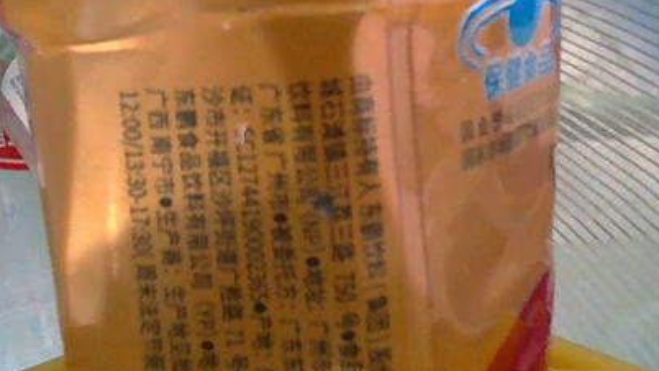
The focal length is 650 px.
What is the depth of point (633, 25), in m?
0.179
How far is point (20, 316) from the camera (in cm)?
24.0
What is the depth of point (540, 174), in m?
0.064
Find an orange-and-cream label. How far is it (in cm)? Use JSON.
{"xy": [292, 102], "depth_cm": 5.2}
